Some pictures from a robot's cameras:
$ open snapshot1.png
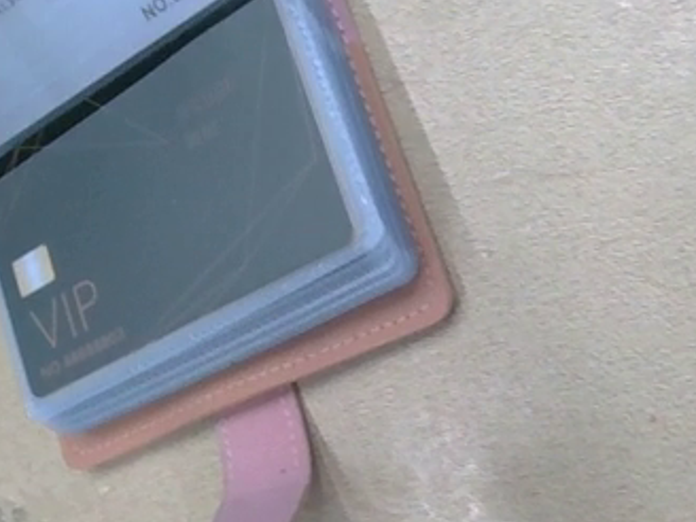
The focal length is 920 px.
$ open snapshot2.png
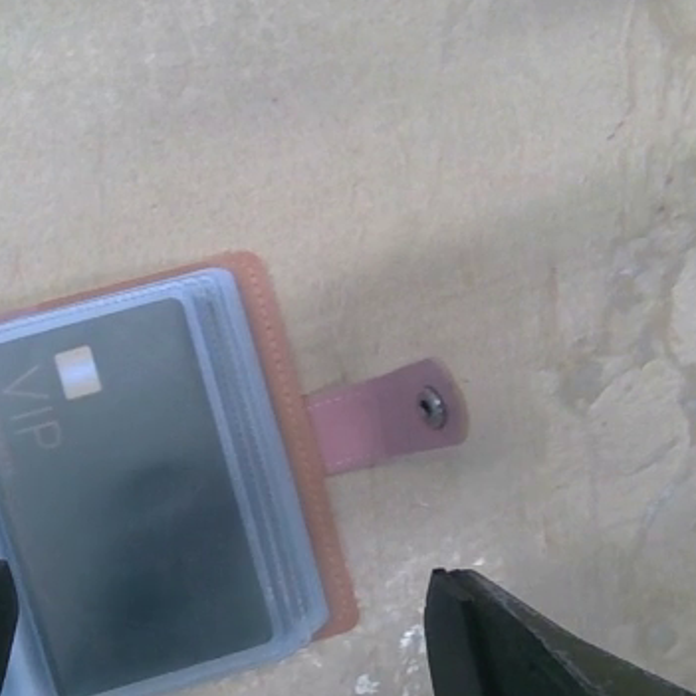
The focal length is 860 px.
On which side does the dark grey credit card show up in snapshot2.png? left
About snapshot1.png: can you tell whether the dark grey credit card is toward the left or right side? left
